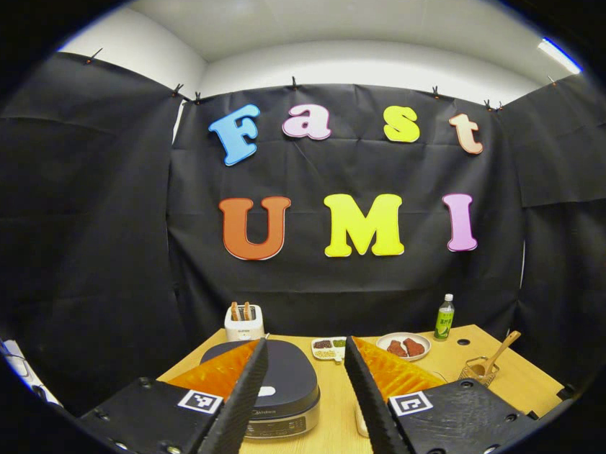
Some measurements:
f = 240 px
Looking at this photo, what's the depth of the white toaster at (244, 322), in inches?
24.4 in
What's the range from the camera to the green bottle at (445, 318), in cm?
62.7 cm
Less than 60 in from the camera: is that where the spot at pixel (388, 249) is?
yes
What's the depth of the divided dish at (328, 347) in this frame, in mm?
676 mm
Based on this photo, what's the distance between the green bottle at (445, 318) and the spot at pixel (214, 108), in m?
1.540 m
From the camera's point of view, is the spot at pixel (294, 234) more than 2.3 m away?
no
